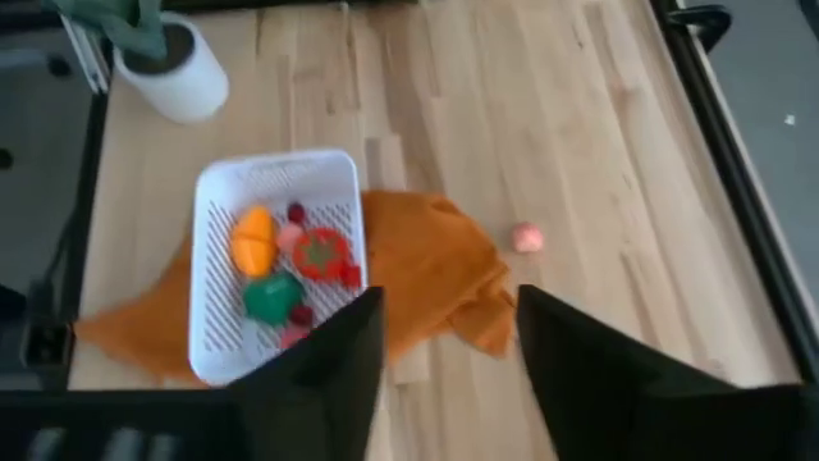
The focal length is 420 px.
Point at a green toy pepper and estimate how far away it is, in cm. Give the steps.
Location: (274, 293)
Edges: (255, 317), (288, 273)
Size in the image = √((288 − 255)² + (317 − 273)²) = 55 px
Actual size ≈ 5.1 cm
Depth = focal length × actual size ÷ size in the image = 420 × 5.1 ÷ 55 = 38.9 cm
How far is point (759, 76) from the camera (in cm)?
157.8
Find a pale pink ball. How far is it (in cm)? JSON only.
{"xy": [527, 237], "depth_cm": 43.4}
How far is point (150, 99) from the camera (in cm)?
47.9
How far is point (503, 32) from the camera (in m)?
0.56
